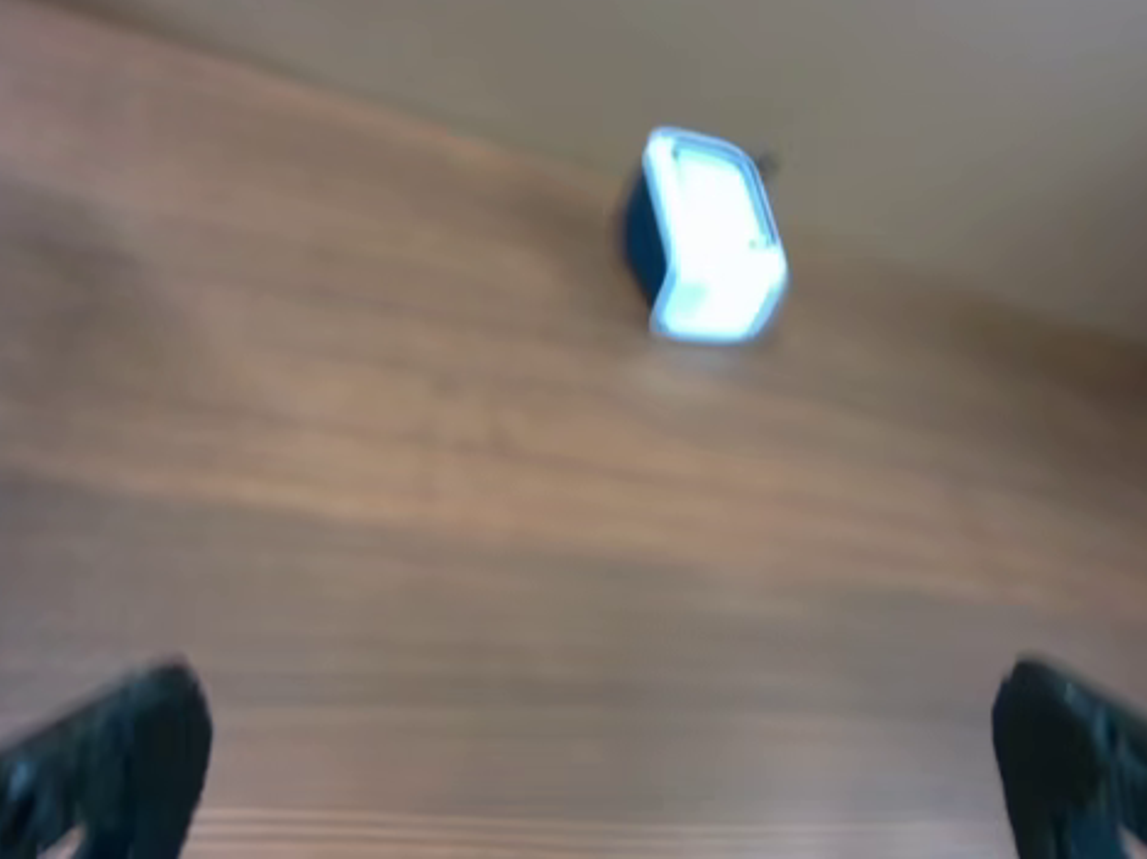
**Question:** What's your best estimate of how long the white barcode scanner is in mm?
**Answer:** 152 mm

